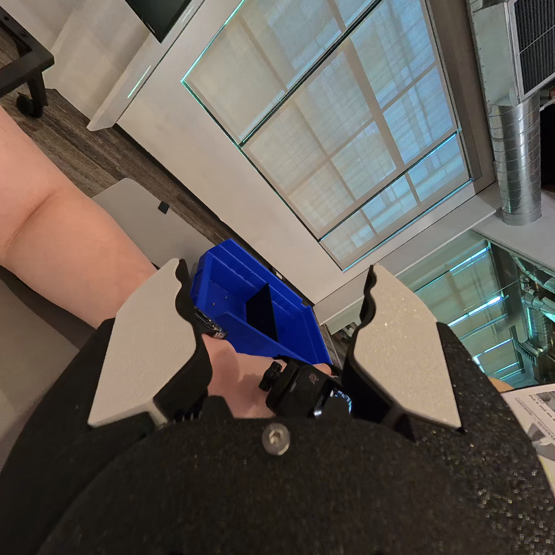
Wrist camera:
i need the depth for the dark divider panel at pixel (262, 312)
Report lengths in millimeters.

488 mm

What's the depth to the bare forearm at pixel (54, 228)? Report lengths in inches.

7.9 in

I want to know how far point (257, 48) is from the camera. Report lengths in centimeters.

206.6 cm

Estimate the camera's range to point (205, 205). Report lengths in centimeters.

277.0 cm

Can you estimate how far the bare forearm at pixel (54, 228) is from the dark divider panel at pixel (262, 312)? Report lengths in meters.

0.349 m

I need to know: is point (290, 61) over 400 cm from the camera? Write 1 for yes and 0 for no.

0

